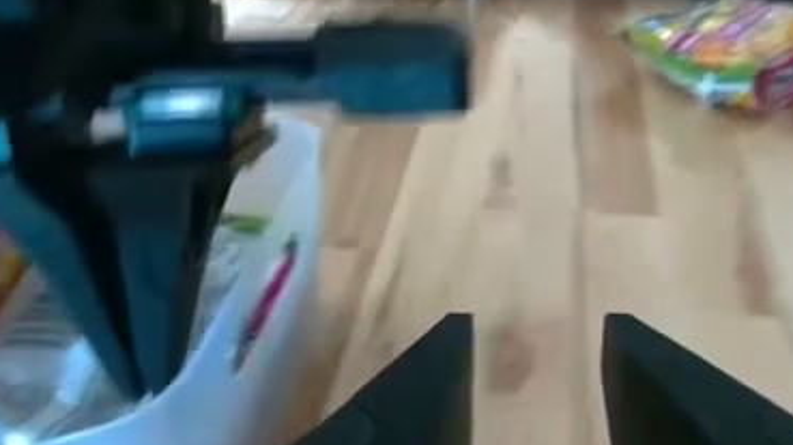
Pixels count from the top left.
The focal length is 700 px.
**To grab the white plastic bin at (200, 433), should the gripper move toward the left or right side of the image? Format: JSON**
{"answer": "left"}

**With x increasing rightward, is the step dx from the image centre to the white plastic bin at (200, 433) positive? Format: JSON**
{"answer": "no"}

